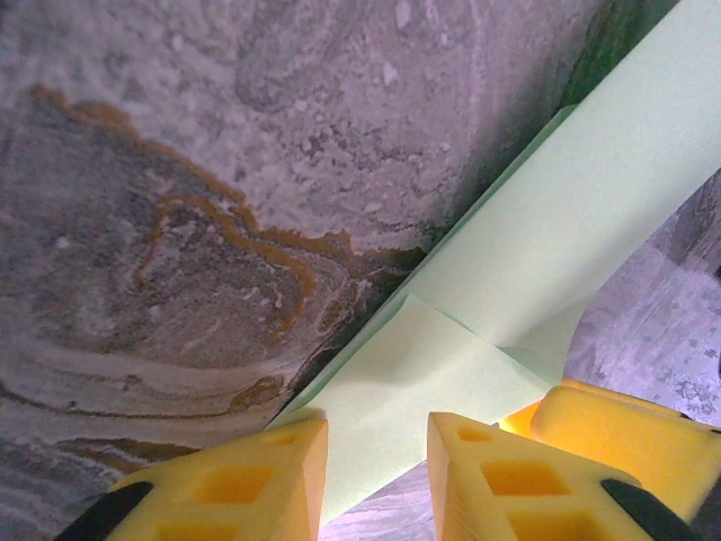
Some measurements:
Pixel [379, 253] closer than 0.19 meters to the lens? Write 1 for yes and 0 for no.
1
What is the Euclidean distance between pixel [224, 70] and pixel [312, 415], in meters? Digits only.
0.065
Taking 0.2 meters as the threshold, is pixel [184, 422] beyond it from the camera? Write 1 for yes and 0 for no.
0
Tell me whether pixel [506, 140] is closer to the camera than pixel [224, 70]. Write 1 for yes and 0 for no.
0
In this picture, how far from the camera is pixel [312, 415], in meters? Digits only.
0.087
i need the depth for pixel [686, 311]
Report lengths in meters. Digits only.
0.324
